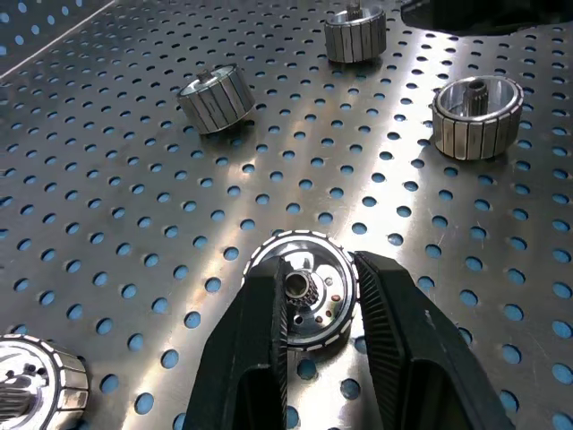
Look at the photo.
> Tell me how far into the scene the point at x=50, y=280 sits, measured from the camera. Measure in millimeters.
About 146 millimeters.
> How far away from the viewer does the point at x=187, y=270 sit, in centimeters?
About 14.6 centimeters.
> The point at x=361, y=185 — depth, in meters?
About 0.163 meters.
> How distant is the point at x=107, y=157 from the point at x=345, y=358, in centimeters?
About 15.9 centimeters.
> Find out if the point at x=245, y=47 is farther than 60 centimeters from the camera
No.
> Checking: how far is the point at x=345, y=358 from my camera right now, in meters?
About 0.119 meters.
